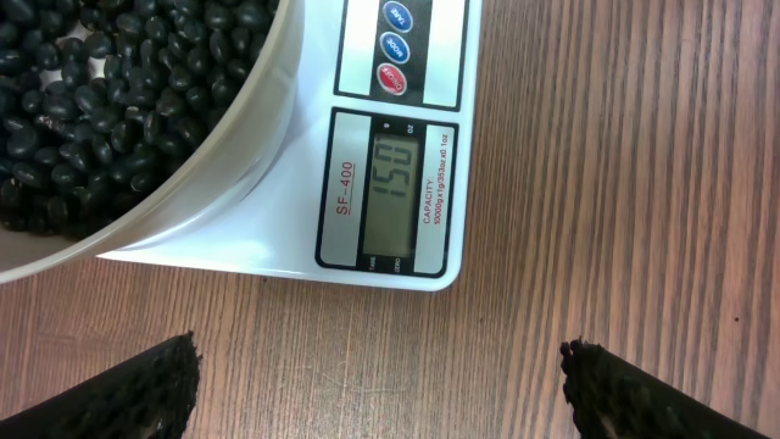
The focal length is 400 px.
- how far sideways is the white bowl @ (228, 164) from the tool tip
(Unit: cm)
- 4 centimeters to the left.
- What distance along the pointing axis separates the jaws from the scale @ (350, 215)? (Unit: cm)
- 8 centimeters.
- in my own camera frame should I move up or down so I'm pointing straight at the white bowl
- Up.
- From where this photo was taken, how far away is the white bowl? (Unit: cm)
- 10 centimeters.
